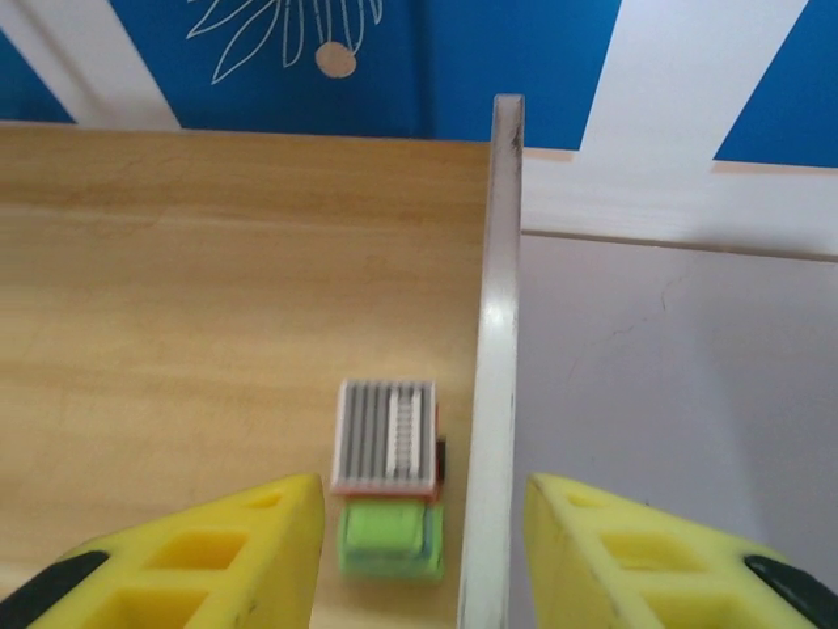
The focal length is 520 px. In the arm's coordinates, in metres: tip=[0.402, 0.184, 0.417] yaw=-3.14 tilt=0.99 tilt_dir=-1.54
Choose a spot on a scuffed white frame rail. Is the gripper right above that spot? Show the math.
Scuffed white frame rail: pixel (485, 577)
Where the gripper would land: (430, 529)
Gap right in the picture: about 0.014 m
Gap up in the picture: about -0.011 m
Picture right, in the arm's axes = (cos(yaw), sin(yaw)) = (cos(-3.14), sin(-3.14)) = (-1.000, -0.002)
Picture up, in the arm's axes = (-sin(yaw), cos(yaw)) = (0.002, -1.000)
Move = gap right * picture right + gap up * picture up = 0.014 * (-1.000, -0.002) + (-0.011) * (0.002, -1.000) = (-0.014, 0.011) m
New position = tip + move = (0.402, 0.184) + (-0.014, 0.011) = (0.388, 0.195) m
Distance to move = sqrt((-0.014)^2 + 0.011^2) = 0.018 m
Lined up (within 0.02 m)? 0.018 < 0.02, so yes
